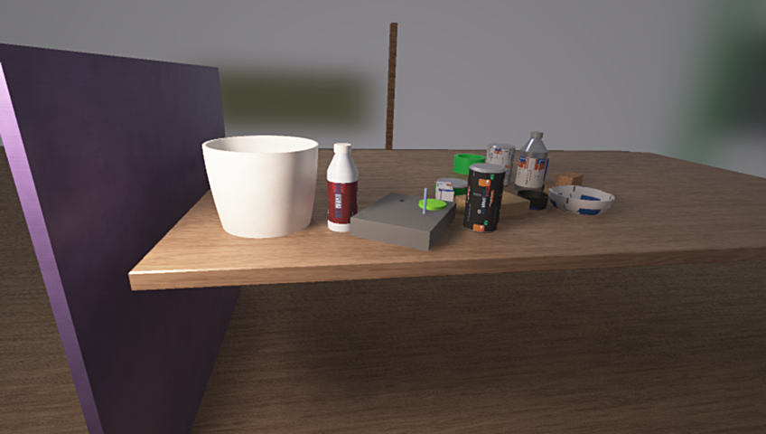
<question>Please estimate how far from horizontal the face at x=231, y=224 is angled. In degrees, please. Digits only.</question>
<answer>79</answer>
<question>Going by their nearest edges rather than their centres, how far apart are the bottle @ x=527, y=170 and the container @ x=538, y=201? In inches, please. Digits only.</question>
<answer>3.2</answer>
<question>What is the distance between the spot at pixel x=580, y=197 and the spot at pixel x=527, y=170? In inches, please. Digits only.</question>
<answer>5.6</answer>
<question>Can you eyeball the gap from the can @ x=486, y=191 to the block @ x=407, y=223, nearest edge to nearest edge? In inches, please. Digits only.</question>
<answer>1.0</answer>
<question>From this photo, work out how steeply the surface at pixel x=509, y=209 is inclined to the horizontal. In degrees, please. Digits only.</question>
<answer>90</answer>
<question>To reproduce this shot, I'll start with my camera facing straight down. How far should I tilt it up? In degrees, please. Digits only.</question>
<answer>70</answer>
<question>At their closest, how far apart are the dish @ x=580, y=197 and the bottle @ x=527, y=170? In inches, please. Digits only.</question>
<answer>2.2</answer>
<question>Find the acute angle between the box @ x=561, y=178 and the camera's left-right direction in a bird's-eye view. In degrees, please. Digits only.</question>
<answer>44</answer>
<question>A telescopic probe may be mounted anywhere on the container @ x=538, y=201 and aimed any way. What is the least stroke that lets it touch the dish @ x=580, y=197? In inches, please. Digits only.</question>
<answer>0.3</answer>
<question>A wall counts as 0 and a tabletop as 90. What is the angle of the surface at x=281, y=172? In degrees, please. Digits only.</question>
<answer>4</answer>
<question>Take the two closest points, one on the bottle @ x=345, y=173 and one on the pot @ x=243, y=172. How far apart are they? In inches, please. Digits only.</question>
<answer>0.9</answer>
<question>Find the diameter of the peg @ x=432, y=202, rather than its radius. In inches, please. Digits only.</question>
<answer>2.1</answer>
